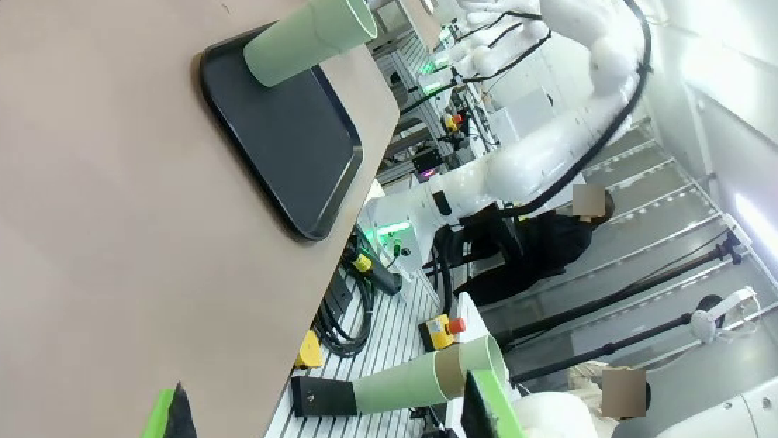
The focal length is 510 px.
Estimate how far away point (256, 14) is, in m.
0.715
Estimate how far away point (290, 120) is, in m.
0.680
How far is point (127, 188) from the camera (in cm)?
38.5
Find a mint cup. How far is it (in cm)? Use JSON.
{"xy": [334, 21], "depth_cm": 55.5}
